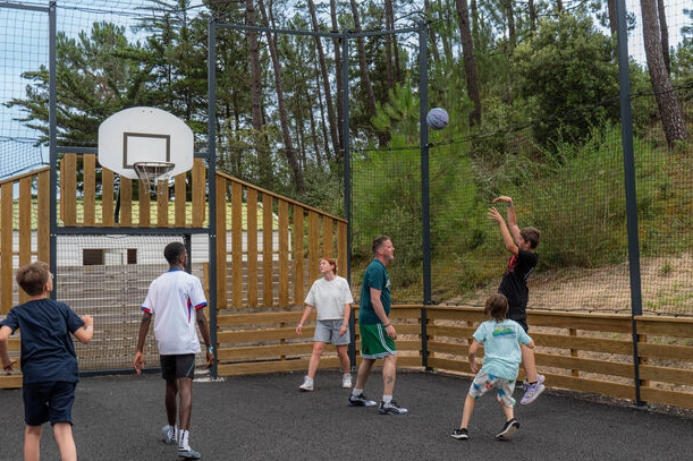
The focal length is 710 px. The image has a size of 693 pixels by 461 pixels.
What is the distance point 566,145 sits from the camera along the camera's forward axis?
1172 cm

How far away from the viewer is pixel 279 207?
32.6ft

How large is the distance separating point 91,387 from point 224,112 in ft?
47.1

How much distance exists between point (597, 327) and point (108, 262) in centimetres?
718

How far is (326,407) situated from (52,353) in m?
3.66

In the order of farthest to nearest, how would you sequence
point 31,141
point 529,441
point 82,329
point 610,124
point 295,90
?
point 295,90 > point 610,124 > point 31,141 > point 529,441 > point 82,329

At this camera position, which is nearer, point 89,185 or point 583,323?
point 583,323

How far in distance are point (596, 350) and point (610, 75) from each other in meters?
8.47

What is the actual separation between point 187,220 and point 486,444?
5.64 m

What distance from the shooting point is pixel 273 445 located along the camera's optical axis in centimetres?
550

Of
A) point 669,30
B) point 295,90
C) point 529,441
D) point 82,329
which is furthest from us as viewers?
point 295,90

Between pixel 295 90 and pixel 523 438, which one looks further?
pixel 295 90

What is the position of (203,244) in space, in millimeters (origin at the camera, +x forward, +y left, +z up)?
(12302, 2493, -237)

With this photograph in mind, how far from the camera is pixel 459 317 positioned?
9.43m

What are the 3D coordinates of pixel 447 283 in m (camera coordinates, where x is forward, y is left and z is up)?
(11.23, -1.58, -0.84)

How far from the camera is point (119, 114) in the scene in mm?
9172

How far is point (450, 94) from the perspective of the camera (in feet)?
56.8

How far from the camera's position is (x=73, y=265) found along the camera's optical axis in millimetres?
9902

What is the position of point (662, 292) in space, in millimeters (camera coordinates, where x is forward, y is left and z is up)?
(9230, -4007, -795)

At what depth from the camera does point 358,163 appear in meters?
10.6

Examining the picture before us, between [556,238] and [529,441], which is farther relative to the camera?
[556,238]

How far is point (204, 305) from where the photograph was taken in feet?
17.5

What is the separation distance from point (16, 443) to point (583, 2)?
1664 centimetres
